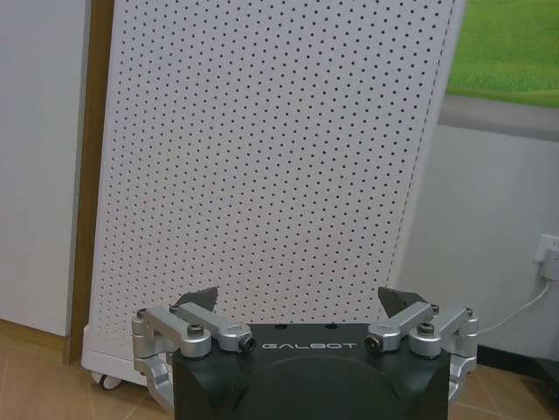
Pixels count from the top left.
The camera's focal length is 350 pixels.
1. Looking at this photo, would you say the point at (189, 126) is nearer to the camera than the point at (430, 181)?
yes
2. So how far away from us is the point at (58, 61) in this picture? [inches]
roughly 24.6 inches
3. Guess how far the point at (46, 369) is from the lens. [inches]
roughly 28.7 inches
